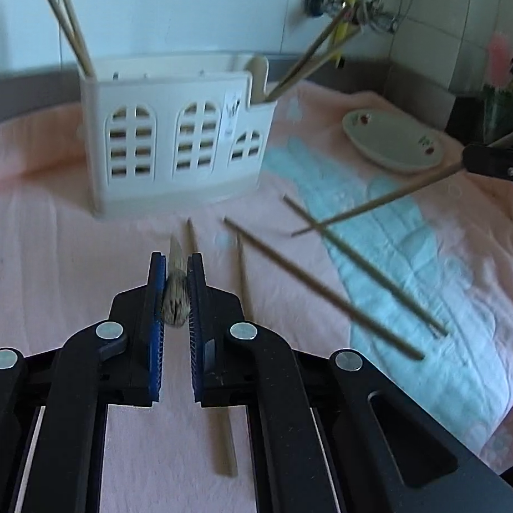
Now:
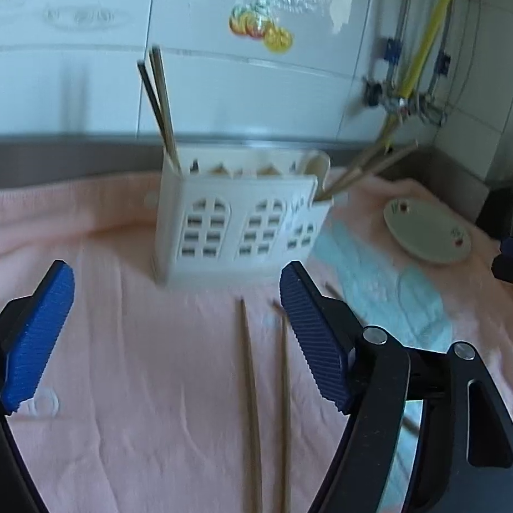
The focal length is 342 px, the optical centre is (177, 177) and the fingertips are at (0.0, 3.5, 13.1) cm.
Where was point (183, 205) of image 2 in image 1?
[101, 117]
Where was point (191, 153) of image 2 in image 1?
[111, 67]
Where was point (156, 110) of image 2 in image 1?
[65, 25]
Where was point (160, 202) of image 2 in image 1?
[85, 126]
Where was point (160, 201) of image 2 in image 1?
[85, 124]
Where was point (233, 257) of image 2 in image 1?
[170, 173]
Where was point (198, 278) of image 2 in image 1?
[137, 202]
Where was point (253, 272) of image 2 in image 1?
[198, 189]
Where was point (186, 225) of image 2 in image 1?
[109, 140]
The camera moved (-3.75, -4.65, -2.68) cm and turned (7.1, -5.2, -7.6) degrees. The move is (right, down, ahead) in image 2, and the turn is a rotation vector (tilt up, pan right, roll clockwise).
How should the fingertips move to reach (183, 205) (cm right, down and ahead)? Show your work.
Match in image 1: (101, 117)
Lens distortion: small
Corrected for the turn = (101, 117) rotated by (-7.1, 5.2, 7.6) degrees = (139, 153)
Disparity in y = 153 − 205 = -52 px
Pixels from centre = 153 − 177 = -24 px
Depth = (focal length × move down − pixels from centre × move ahead) ÷ disparity = (342 × (-4.65) − (-24) × (-2.68)) ÷ (-52) = (-1590.3 − 64.32) ÷ (-52) = -1654.62 ÷ (-52) = 31.8 cm
Right of the camera = (x − centre x) × depth ÷ focal length = (183 − 177) × 31.8 ÷ 342 = 0.6 cm
Down from the camera = (y − centre y) × depth ÷ focal length = (205 − 177) × 31.8 ÷ 342 = 2.6 cm
Offset = (right, down, depth) − fingertips = (0.6, 2.6, 31.8) − (0.0, 3.5, 13.1) = (0.6, -0.9, 18.7) cm
Would the fingertips close on that exact spot? no
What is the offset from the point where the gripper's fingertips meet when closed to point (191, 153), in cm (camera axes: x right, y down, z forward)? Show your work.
Match in image 1: (111, 67)
Lens distortion: too large to triangulate
Depth ≈ 34.9 cm
Right of the camera = (x − centre x) × depth ÷ focal length = (191 − 177) × 34.9 ÷ 342 = 1.4 cm
Down from the camera = (y − centre y) × depth ÷ focal length = (153 − 177) × 34.9 ÷ 342 = -2.4 cm
Offset = (right, down, depth) − fingertips = (1.4, -2.4, 34.9) − (0.0, 3.5, 13.1) = (1.4, -5.9, 21.8) cm
Would the fingertips close on that exact spot? no
